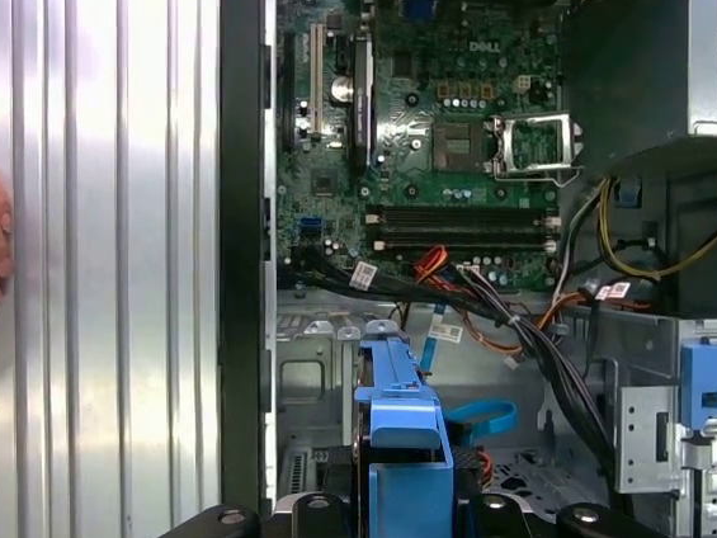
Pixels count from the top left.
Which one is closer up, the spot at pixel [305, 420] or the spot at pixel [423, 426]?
The spot at pixel [423, 426].

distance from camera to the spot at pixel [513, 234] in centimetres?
41.1 cm.

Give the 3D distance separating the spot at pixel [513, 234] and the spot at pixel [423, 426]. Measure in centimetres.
31.5 cm.

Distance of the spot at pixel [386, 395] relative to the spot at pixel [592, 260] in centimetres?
35.6 cm.

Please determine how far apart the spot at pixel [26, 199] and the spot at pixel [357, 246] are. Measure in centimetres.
26.7 cm.

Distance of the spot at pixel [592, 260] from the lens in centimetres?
43.3 cm.

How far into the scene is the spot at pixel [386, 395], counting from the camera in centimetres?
13.9 cm.

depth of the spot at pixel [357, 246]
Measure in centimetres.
40.6 cm.

